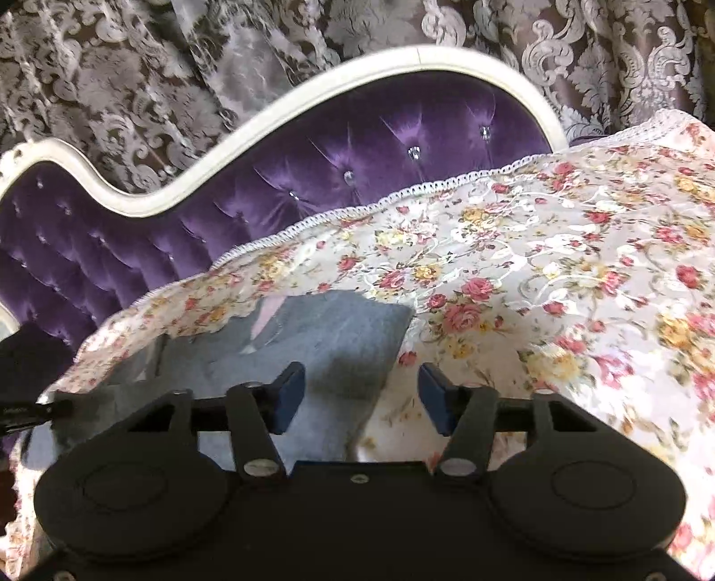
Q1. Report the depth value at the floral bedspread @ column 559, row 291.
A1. 19.8 centimeters

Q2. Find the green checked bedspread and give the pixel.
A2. I can't spot any green checked bedspread.

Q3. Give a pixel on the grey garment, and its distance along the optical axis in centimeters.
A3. column 340, row 340, 23.8 centimeters

